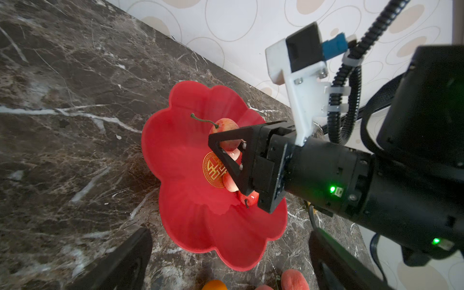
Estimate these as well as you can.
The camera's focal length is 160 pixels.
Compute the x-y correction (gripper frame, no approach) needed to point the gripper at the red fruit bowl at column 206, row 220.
left: 3.0 centimetres and down: 9.4 centimetres
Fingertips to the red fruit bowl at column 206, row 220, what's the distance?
about 13.3 centimetres
